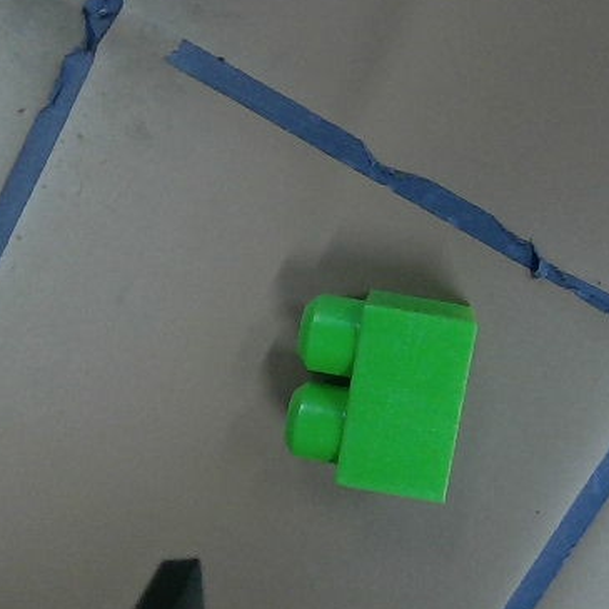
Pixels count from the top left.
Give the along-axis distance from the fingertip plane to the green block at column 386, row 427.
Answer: 0.094 metres
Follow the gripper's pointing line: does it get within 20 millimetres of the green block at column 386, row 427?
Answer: yes
